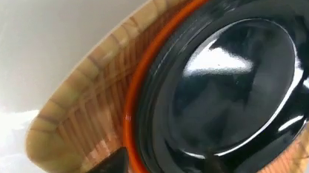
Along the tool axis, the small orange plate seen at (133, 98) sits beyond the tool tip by 0.8 inches.
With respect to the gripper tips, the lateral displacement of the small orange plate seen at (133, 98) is 0.6 inches left.
